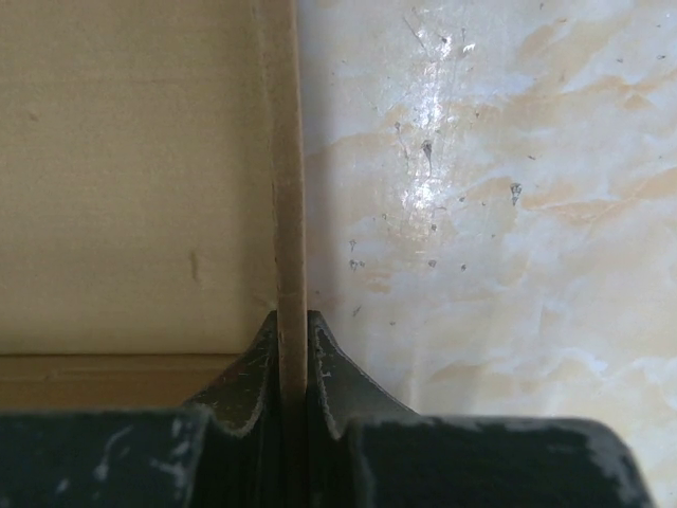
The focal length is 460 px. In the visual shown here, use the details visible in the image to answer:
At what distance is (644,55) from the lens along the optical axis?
12.1 centimetres

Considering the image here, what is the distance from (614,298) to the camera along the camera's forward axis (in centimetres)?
15.7

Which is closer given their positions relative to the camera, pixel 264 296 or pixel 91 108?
pixel 91 108

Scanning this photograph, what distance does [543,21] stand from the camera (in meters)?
0.116

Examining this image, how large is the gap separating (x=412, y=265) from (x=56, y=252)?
0.112 metres

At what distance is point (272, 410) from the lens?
0.237 ft

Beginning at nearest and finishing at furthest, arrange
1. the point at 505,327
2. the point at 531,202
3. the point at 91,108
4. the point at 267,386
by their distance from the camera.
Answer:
the point at 267,386
the point at 91,108
the point at 531,202
the point at 505,327

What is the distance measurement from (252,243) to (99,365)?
0.234ft

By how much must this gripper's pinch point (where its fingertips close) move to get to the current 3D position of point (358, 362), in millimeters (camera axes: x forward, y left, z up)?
(17, -20, -18)

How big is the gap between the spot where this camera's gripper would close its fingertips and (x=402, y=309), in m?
0.035

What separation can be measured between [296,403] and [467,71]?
9.2 cm

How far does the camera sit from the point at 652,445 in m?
0.192

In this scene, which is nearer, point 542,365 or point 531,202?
point 531,202

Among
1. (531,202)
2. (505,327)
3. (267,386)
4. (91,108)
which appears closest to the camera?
(267,386)

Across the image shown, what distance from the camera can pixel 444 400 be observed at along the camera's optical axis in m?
0.176

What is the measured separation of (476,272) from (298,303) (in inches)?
2.34

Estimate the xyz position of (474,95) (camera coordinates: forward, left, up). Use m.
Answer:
(0.123, -0.036, 0.042)

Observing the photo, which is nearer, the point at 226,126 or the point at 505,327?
the point at 226,126

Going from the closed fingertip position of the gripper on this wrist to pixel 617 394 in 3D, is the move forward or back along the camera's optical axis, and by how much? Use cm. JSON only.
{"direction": "forward", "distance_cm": 3.0}

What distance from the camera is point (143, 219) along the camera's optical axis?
13.3cm

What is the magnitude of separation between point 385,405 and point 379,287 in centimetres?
7.4

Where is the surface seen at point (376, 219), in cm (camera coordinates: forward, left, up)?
(13.9, -1.1, 1.0)

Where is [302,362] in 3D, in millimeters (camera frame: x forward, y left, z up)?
(104, 8, -25)

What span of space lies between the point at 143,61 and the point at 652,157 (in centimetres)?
14.1

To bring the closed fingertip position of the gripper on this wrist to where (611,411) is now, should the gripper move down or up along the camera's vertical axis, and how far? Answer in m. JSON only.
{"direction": "down", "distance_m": 0.040}

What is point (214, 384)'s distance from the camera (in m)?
0.086

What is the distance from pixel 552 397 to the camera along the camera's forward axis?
178 millimetres
